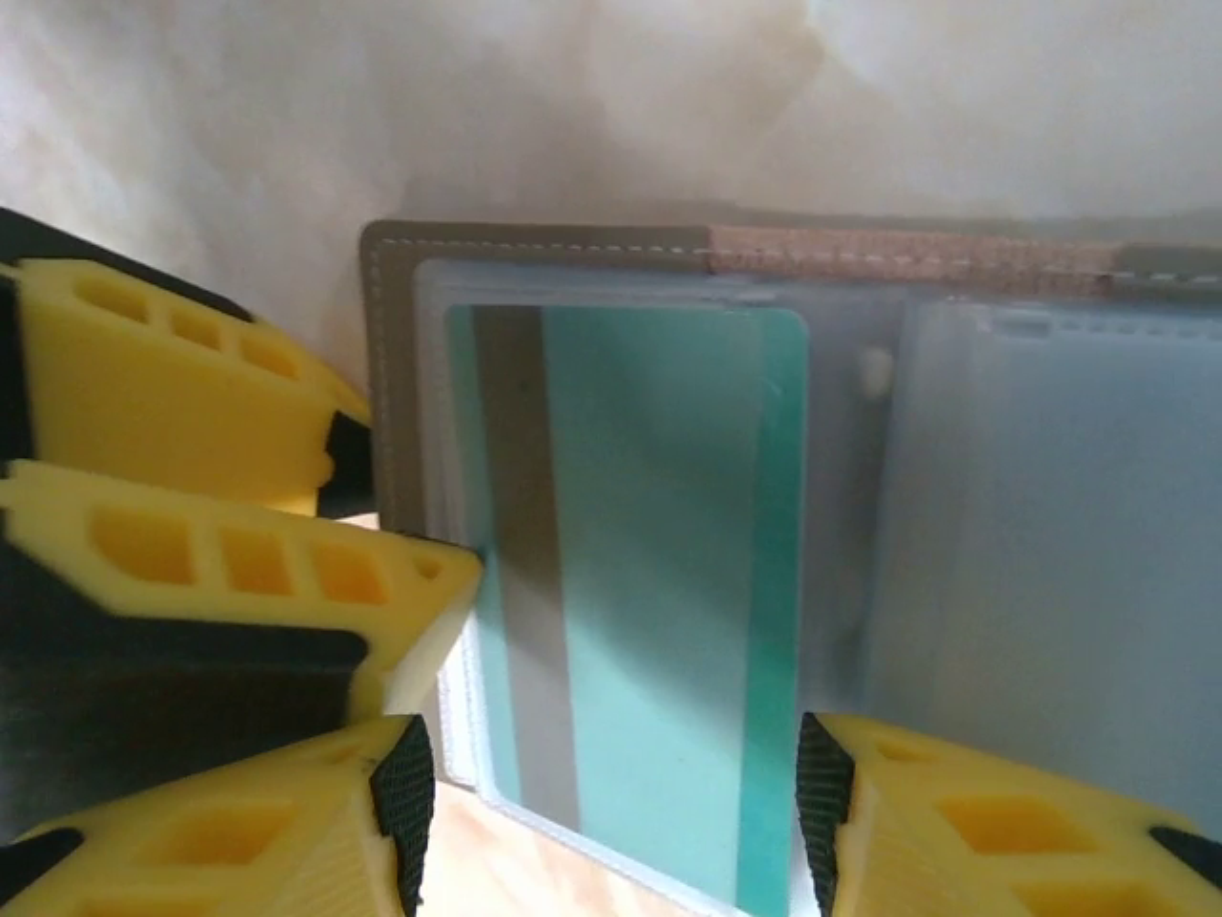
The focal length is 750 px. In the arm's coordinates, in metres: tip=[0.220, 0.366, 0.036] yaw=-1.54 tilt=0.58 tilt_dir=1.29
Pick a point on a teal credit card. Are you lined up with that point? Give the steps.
Teal credit card: pixel (650, 554)
Where the gripper would land: (672, 691)
Offset right in the picture: about -0.003 m
Offset up in the picture: about 0.020 m
Picture right, in the arm's axes = (cos(yaw), sin(yaw)) = (cos(-1.54), sin(-1.54)) = (0.031, -1.000)
Picture up, in the arm's axes = (-sin(yaw), cos(yaw)) = (1.000, 0.031)
Move = offset right * picture right + offset up * picture up = -0.003 * (0.031, -1.000) + 0.020 * (1.000, 0.031) = (0.020, 0.004) m
Target = tip + move = (0.220, 0.366) + (0.020, 0.004) = (0.240, 0.370) m
Distance to move = sqrt(0.020^2 + 0.004^2) = 0.02040 m
Lined up (within 0.02 m)? 0.02040 >= 0.02, so no
